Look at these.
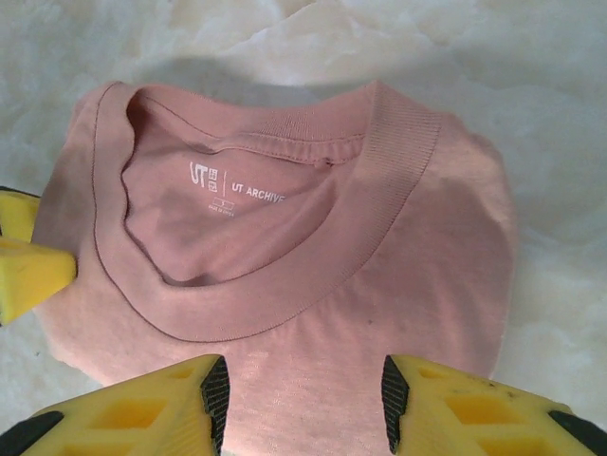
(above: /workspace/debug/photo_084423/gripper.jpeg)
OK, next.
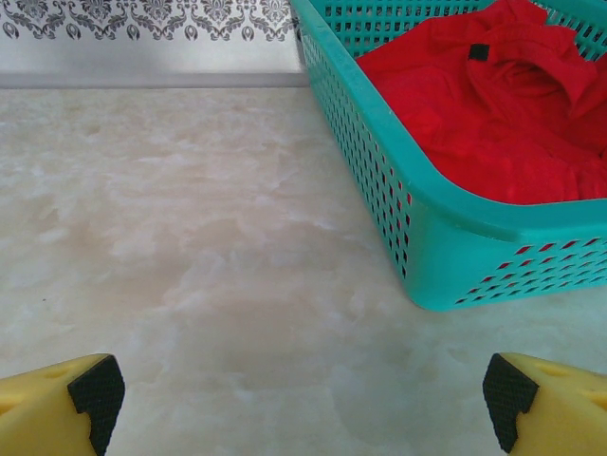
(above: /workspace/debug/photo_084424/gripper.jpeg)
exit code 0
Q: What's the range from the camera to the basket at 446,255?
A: about 15.3 centimeters
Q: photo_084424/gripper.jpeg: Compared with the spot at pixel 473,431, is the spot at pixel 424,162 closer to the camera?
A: yep
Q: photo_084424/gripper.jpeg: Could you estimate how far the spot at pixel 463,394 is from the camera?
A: about 17.7 centimeters
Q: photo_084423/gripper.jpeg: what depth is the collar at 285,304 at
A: about 16.0 centimeters
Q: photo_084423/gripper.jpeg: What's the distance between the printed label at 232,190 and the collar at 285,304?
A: about 6.6 centimeters
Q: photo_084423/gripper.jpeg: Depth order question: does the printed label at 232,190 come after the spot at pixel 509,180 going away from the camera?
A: yep
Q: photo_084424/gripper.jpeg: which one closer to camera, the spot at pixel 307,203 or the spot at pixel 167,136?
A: the spot at pixel 307,203
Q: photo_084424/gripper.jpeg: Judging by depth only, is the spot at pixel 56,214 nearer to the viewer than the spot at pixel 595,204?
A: nope
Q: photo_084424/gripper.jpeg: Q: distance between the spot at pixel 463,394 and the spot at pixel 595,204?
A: about 10.7 centimeters
